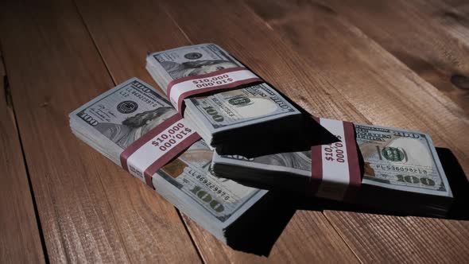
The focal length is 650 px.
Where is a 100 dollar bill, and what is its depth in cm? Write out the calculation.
Pixel: (378, 156)
Edges: (214, 158), (440, 163)
Span in pixels = sqrt((440 - 214)**2 + (163 - 158)**2) = 226 px
Actual span ~ 14.5 cm
Distance = focal length * actual span / span in pixels = 650 * 14.5 / 226 = 41.7 cm
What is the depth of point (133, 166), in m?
0.416
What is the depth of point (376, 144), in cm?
42.8
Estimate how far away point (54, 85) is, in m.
0.496
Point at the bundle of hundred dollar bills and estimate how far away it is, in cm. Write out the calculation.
Pixel: (381, 180)
Edges: (212, 164), (446, 178)
Span in pixels = sqrt((446 - 212)**2 + (178 - 164)**2) = 234 px
Actual span ~ 14.7 cm
Distance = focal length * actual span / span in pixels = 650 * 14.7 / 234 = 40.8 cm
